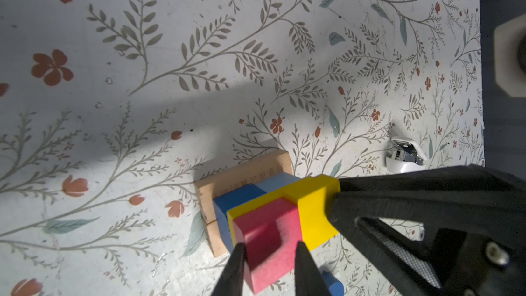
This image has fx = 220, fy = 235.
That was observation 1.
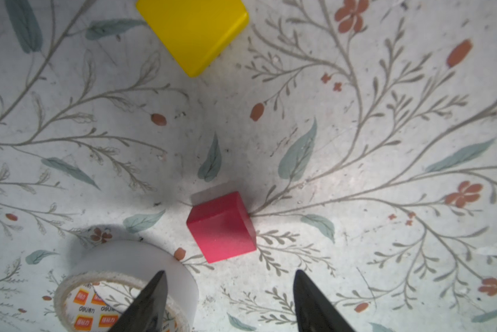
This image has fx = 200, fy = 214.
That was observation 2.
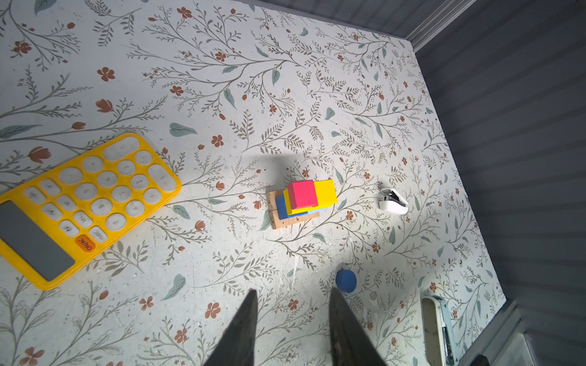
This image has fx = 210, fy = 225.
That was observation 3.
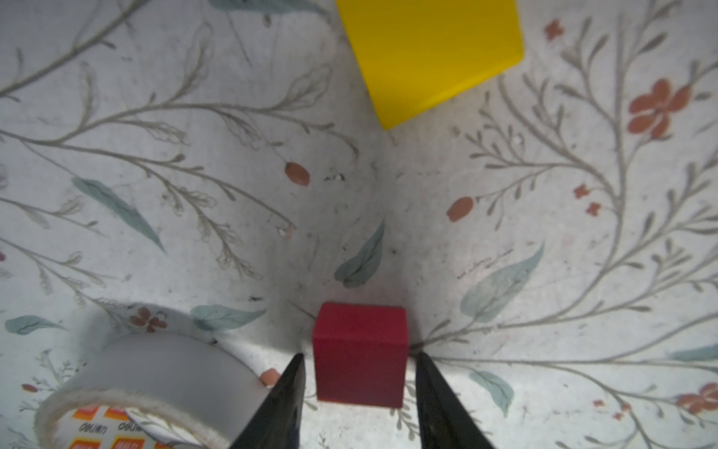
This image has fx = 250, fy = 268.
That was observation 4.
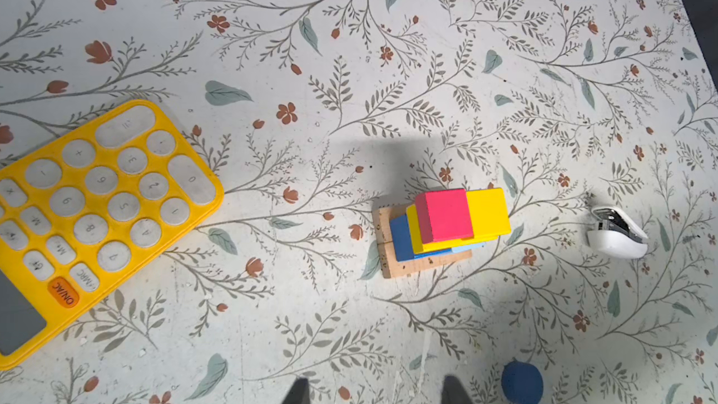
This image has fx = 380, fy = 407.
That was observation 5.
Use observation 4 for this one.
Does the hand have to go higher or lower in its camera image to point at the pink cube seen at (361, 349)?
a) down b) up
b
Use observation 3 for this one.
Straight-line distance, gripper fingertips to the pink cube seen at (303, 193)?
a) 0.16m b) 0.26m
a
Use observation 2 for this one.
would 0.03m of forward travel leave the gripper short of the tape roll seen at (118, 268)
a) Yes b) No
b
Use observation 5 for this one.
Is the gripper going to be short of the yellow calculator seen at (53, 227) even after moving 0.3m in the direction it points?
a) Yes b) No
b
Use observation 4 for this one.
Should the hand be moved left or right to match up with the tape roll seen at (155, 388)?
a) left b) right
a
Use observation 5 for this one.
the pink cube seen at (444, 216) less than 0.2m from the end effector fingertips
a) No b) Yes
b
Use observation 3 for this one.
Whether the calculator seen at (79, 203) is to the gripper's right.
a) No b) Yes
a
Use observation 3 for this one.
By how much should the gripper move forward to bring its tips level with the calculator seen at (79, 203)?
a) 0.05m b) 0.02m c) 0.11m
c
